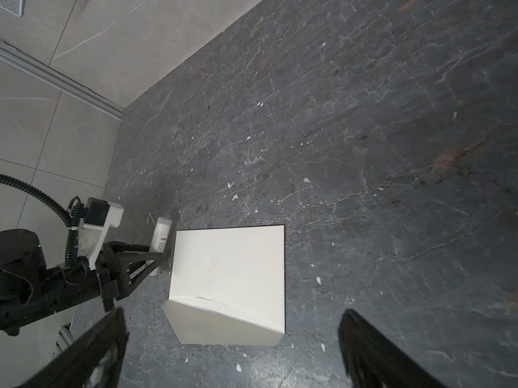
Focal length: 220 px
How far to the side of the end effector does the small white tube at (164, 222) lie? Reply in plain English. Close to 12.3 cm left.
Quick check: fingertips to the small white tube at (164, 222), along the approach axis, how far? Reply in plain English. That'd be 27.5 cm.
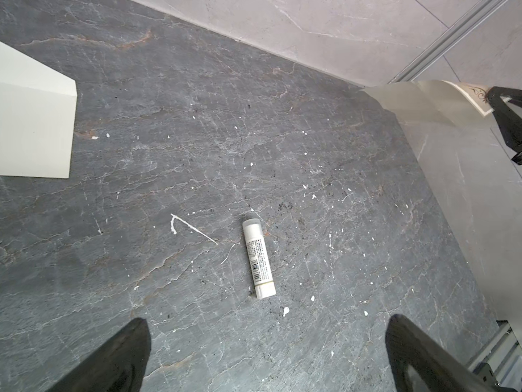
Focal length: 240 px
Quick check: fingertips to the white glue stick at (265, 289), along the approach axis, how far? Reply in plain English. That'd be 16.3 cm.
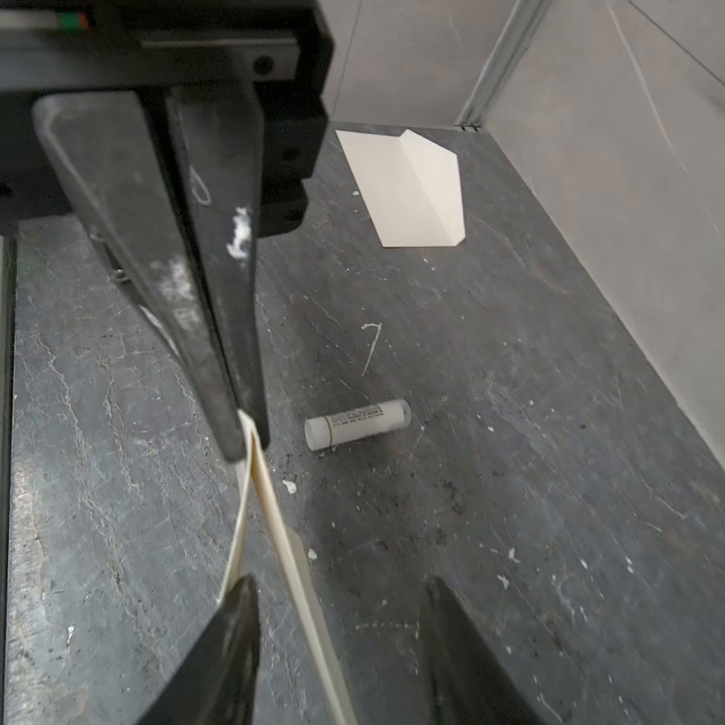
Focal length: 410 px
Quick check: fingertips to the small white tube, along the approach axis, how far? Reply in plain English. That'd be 24.0 cm.
